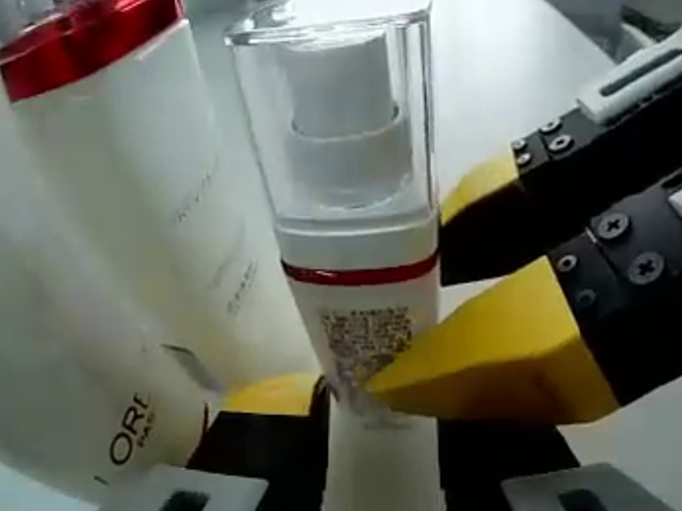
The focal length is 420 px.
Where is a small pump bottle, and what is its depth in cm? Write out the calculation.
Pixel: (352, 215)
Edges: (274, 219), (439, 208)
Span in pixels = sqrt((439 - 274)**2 + (219 - 208)**2) = 165 px
Actual span ~ 2.8 cm
Depth = focal length * actual span / span in pixels = 420 * 2.8 / 165 = 7.1 cm
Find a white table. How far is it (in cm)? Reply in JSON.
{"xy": [525, 48], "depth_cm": 38.2}
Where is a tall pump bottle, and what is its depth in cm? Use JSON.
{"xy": [122, 136], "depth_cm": 6.2}
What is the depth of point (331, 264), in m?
0.069
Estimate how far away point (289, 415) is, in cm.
8.0
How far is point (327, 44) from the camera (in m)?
0.051
